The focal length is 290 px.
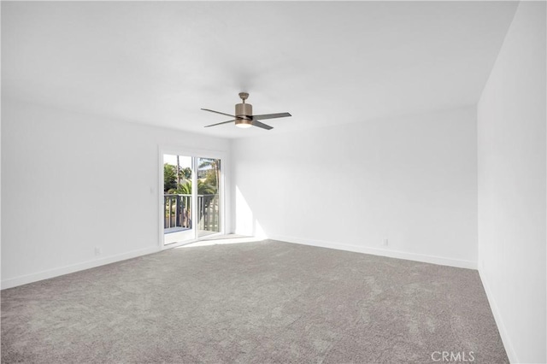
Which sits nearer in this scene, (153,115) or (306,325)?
(306,325)

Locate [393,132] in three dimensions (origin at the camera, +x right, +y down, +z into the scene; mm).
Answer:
(2056, -841, 4898)

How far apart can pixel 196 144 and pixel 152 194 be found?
1463mm

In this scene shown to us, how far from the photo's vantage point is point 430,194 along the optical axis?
4578mm

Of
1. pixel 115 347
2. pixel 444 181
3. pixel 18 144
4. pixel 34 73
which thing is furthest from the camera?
pixel 444 181

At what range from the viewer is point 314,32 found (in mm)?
2062

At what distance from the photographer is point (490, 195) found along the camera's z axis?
305 cm

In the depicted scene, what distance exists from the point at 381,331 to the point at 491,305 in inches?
52.9

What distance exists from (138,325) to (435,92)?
13.6ft

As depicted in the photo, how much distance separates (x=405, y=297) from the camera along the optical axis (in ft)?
10.6

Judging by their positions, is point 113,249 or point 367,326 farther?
point 113,249

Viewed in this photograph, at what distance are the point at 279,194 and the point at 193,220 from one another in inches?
78.5

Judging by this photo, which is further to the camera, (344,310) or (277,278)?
(277,278)

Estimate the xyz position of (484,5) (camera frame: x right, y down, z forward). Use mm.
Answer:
(1289, -1080, 1751)

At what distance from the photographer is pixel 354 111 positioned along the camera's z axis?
14.6ft

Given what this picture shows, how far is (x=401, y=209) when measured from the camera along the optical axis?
485 centimetres

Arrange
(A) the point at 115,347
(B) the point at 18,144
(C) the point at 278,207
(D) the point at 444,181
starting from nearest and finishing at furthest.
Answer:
1. (A) the point at 115,347
2. (B) the point at 18,144
3. (D) the point at 444,181
4. (C) the point at 278,207

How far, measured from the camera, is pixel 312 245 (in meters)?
5.85

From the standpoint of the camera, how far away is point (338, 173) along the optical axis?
5527mm

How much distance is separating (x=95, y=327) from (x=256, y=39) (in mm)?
2884

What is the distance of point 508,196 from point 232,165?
5.79m

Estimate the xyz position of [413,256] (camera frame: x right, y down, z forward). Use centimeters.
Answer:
(231, 123, 472)

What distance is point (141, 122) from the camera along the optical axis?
16.5 ft
